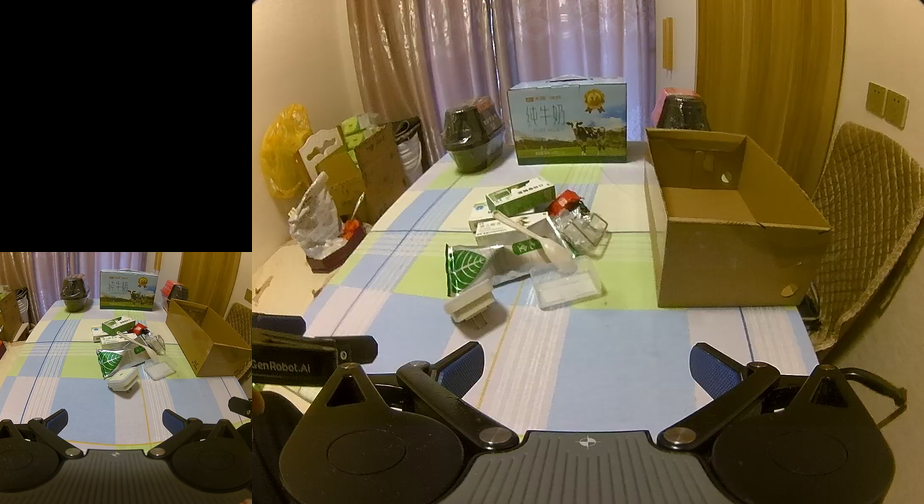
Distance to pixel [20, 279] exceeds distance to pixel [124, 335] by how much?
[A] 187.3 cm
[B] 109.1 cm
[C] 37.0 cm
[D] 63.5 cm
[D] 63.5 cm
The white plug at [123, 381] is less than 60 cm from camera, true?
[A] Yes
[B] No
[A] Yes
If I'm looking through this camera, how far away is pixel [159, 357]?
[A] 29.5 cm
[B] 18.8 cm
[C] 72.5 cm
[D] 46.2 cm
[D] 46.2 cm
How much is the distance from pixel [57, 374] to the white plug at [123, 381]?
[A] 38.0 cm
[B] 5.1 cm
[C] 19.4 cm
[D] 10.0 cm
[C] 19.4 cm
